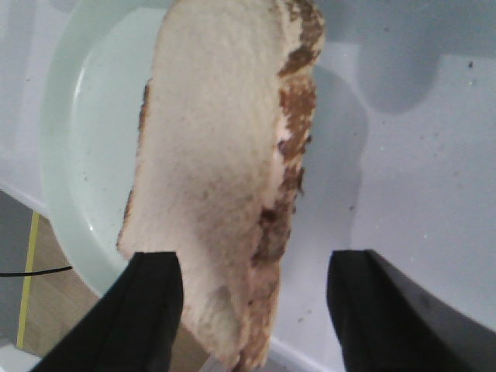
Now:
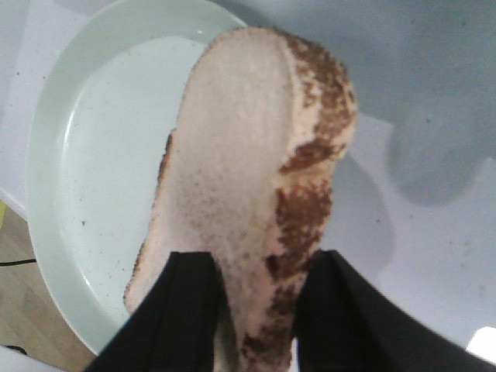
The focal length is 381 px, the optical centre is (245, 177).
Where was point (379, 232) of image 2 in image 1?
[358, 144]
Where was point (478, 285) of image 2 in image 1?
[453, 171]
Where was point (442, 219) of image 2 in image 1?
[411, 118]
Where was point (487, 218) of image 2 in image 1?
[451, 107]
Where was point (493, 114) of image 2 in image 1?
[441, 12]
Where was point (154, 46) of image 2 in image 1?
[142, 24]
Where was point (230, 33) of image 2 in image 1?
out of view
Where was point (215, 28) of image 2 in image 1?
out of view
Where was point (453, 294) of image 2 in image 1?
[432, 185]
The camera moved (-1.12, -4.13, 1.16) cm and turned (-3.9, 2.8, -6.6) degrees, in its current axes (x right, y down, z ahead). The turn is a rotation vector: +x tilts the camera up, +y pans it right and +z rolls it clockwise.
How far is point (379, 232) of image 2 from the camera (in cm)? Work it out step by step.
In image 1: (358, 144)
Lens distortion: small
Corrected for the turn = (358, 144) rotated by (3.9, -2.8, 6.6) degrees = (343, 130)
Disparity in y = 130 − 232 = -102 px
Pixels from centre = 130 − 177 = -47 px
Depth = (focal length × move down − pixels from centre × move ahead) ÷ disparity = (381 × (-4.13) − (-47) × 1.16) ÷ (-102) = (-1573.53 − (-54.52)) ÷ (-102) = -1519.01 ÷ (-102) = 14.9 cm
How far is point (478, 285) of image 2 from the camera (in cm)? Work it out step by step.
In image 1: (453, 171)
Lens distortion: small
Corrected for the turn = (453, 171) rotated by (3.9, -2.8, 6.6) degrees = (431, 168)
Disparity in y = 168 − 285 = -117 px
Pixels from centre = 168 − 177 = -9 px
Depth = (focal length × move down − pixels from centre × move ahead) ÷ disparity = (381 × (-4.13) − (-9) × 1.16) ÷ (-117) = (-1573.53 − (-10.44)) ÷ (-117) = -1563.09 ÷ (-117) = 13.4 cm
